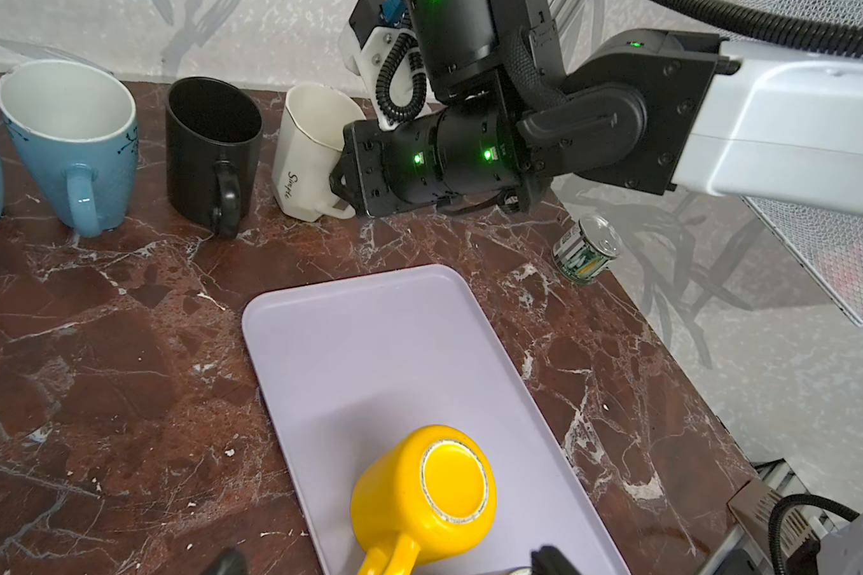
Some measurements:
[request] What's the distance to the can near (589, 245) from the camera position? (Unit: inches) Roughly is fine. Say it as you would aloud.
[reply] twenty-three inches
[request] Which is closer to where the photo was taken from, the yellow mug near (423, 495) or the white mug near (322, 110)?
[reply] the yellow mug
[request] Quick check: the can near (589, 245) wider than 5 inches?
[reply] no
